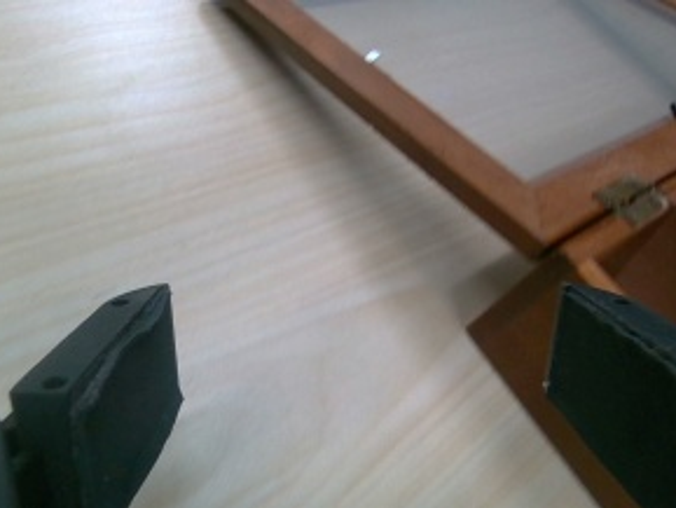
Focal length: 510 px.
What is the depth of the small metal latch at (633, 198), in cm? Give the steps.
Physical size: about 1.5 cm
Endpoints: (613, 185), (658, 214)
Size in pixels = sqrt((658 - 613)^2 + (214 - 185)^2) = 54 px
Distance from the camera = focal length * physical size / size in pixels = 510 * 1.5 / 54 = 14.2 cm
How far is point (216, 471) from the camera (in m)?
0.13
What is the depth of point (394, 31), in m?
0.26
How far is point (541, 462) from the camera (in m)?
0.16
